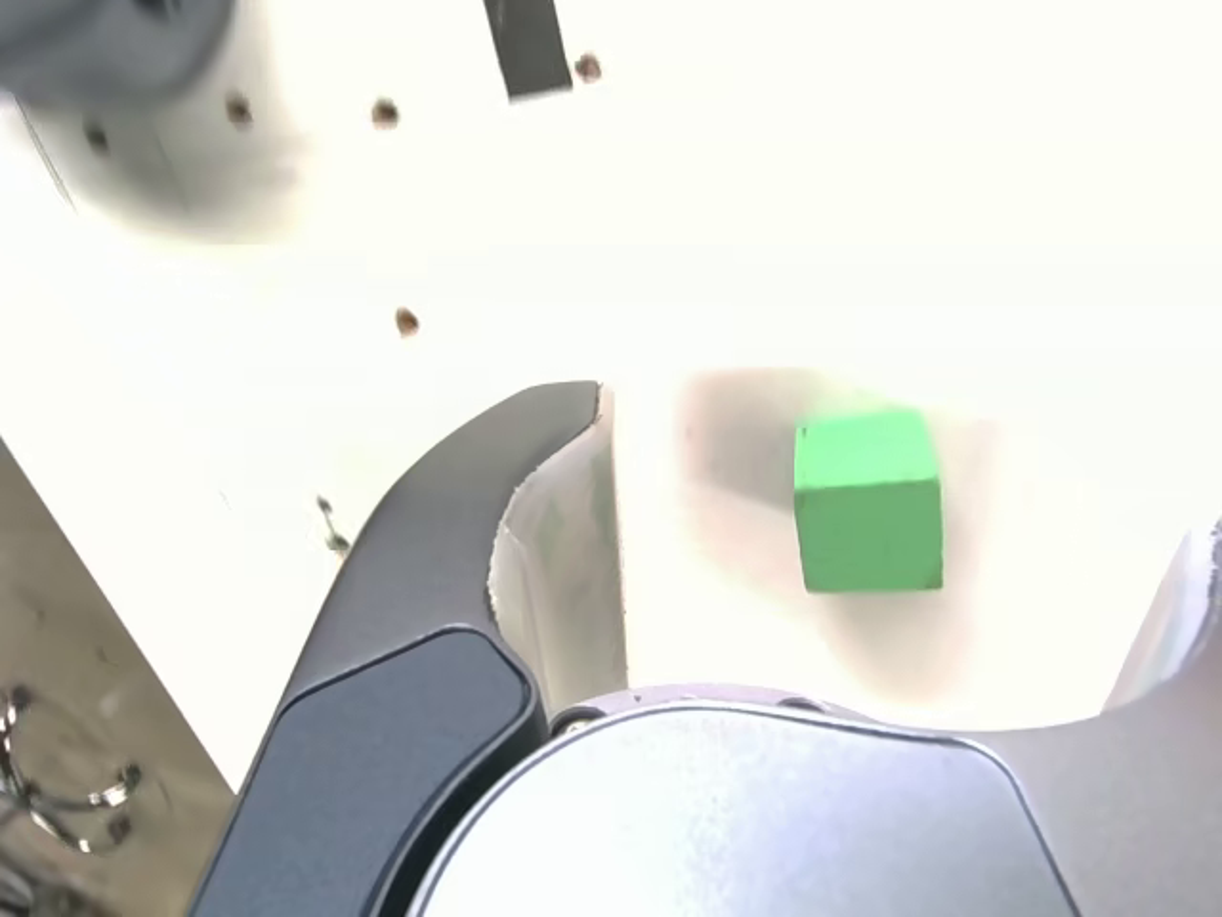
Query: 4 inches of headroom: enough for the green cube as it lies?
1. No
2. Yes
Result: 2. Yes
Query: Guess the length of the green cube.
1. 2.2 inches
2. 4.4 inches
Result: 1. 2.2 inches
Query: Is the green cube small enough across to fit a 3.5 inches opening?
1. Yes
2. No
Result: 1. Yes
